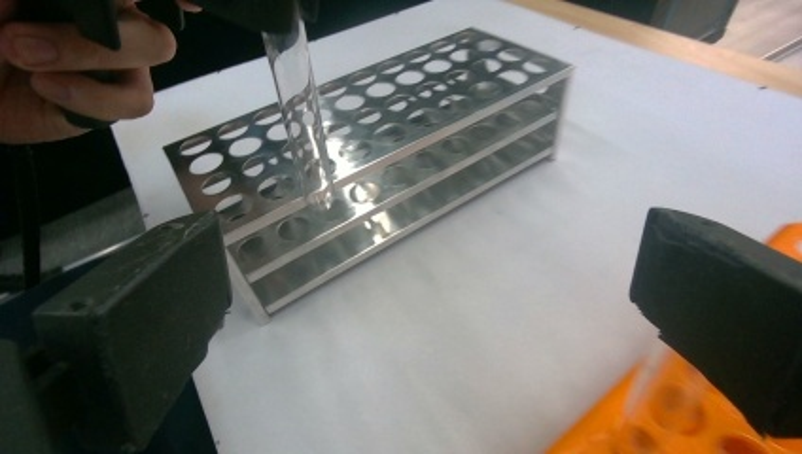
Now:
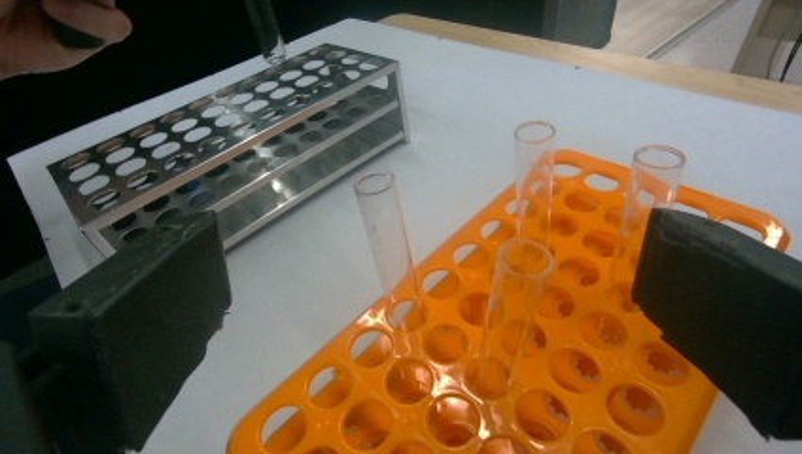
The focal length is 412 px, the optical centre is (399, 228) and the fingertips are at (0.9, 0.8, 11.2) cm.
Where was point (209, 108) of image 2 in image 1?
[343, 97]
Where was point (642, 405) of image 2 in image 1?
out of view
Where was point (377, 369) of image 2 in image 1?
out of view
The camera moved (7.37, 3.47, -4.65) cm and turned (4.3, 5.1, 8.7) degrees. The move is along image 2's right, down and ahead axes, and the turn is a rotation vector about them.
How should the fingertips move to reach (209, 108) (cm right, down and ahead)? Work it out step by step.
Same point in image 1: (343, 97)
Lens distortion: small
Corrected for the turn = (343, 97) rotated by (-4.3, -5.1, -8.7) degrees = (290, 141)
Shift in x = 290 - 209 = 81 px
Pixels from centre = 290 - 399 = -109 px
Depth = (focal length · move right - pixels from centre · move ahead) / shift = (412 · 7.37 - (-109) · (-4.65)) / 81 = (3036.44 - 506.85) / 81 = 2529.59 / 81 = 31.2 cm
Right of the camera = (x - centre x) · depth / focal length = (209 - 399) · 31.2 / 412 = -14.4 cm
Down from the camera = (y - centre y) · depth / focal length = (108 - 228) · 31.2 / 412 = -9.1 cm
Offset = (right, down, depth) - fingertips = (-14.4, -9.1, 31.2) - (0.9, 0.8, 11.2) = (-15.3, -9.9, 20.0) cm
Between the fingers? no
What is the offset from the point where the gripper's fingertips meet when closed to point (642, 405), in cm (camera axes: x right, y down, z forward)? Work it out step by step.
Same point in image 1: out of view, so can't triangulate
Depth by eye ≈ 14.6 cm
Right of the camera ≈ 8.7 cm
Down from the camera ≈ 6.4 cm
Offset = (right, down, depth) - fingertips = (8.7, 6.4, 14.6) - (0.9, 0.8, 11.2) = (7.8, 5.6, 3.4) cm
Between the fingers? no
